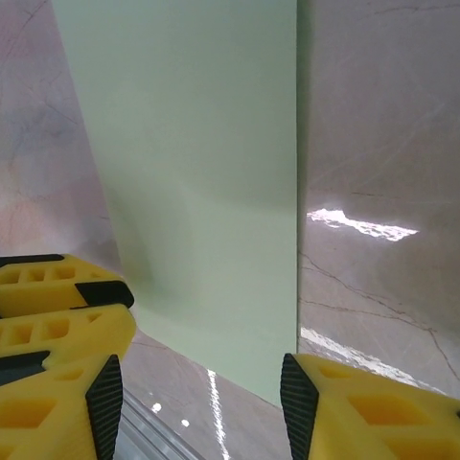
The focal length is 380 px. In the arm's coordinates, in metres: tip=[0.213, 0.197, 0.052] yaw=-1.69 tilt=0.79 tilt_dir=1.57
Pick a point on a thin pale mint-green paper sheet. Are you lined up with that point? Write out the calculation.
Thin pale mint-green paper sheet: pixel (185, 83)
Going straight down, the gripper lands at: (299, 289)
Offset right in the image ≈ -0.048 m
Offset up in the image ≈ 0.058 m
Image right, in the arm's axes = (cos(yaw), sin(yaw)) = (cos(-1.69), sin(-1.69)) = (-0.119, -0.993)
Image up, in the arm's axes = (-sin(yaw), cos(yaw)) = (0.993, -0.119)
Move = offset right × image right + offset up × image up = -0.048 × (-0.119, -0.993) + 0.058 × (0.993, -0.119) = (0.063, 0.041) m
Target = tip + move = (0.213, 0.197) + (0.063, 0.041) = (0.276, 0.238) m
Distance to move = √(0.063² + 0.041²) = 0.075 m
Lined up (within 0.02 m)? 0.075 ≥ 0.02, so no
